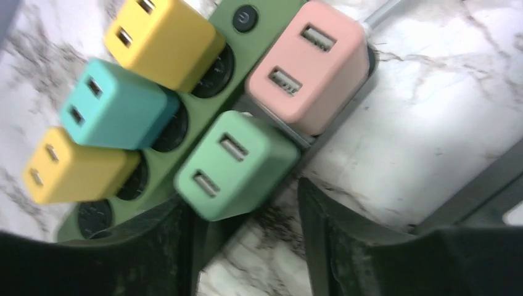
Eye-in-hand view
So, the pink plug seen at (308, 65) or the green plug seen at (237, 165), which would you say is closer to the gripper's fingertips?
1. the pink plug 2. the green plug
2.
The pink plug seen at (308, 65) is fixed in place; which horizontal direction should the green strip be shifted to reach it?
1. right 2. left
1.
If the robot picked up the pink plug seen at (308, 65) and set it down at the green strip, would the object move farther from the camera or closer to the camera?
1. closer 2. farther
2.
